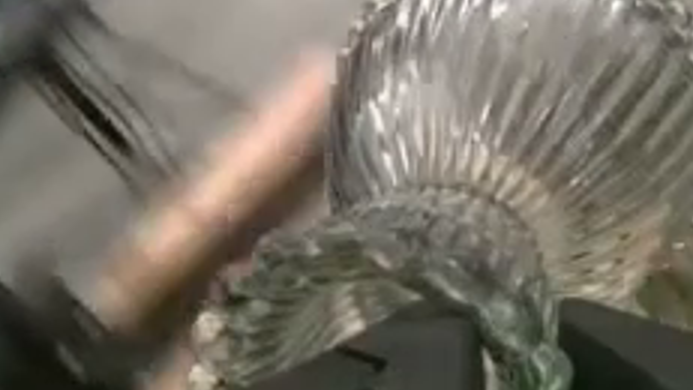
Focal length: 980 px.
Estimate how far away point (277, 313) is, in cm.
10.7
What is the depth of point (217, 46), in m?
3.246
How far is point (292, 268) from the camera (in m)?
0.107
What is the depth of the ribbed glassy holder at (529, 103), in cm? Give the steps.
True size: about 5.1 cm
Edge pixels: (328, 135), (633, 296)
Size in pixels = sqrt((633 - 328)^2 + (296 - 135)^2) = 345 px
Depth = focal length * true size / size in pixels = 980 * 5.1 / 345 = 14.5 cm
